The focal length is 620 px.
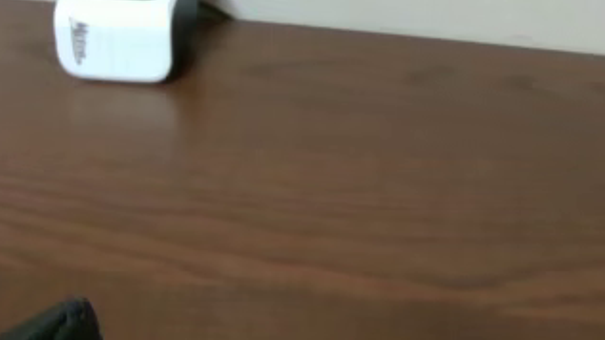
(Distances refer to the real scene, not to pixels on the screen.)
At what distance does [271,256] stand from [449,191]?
0.401 ft

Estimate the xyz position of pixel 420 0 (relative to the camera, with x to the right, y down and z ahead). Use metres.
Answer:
(0.112, -0.159, 0.565)

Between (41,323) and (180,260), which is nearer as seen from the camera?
(41,323)

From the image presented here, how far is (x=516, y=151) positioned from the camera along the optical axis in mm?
427

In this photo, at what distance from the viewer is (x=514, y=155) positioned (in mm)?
422

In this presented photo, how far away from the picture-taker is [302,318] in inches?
12.36

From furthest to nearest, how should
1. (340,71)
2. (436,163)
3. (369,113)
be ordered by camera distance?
(340,71)
(369,113)
(436,163)

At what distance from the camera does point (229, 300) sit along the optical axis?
0.324 meters

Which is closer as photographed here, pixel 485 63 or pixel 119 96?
pixel 119 96

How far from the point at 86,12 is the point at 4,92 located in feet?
0.289

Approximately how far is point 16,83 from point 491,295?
39.1 centimetres

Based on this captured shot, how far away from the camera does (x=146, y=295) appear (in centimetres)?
33.0

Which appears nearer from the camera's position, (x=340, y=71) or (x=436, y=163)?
(x=436, y=163)

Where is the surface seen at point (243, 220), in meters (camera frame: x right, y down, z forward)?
(-0.032, 0.029, 0.374)

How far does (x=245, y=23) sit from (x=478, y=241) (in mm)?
347

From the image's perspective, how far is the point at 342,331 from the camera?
1.005 feet

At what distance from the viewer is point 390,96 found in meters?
0.492

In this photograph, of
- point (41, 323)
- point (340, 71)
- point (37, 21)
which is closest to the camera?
point (41, 323)

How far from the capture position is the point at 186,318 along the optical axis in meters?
0.316

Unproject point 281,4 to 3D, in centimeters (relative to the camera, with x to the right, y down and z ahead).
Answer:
(-1.8, -15.9, 59.8)

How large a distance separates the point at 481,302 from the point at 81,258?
0.211 metres

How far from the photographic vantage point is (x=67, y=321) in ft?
0.312

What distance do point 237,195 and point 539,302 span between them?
0.187 meters
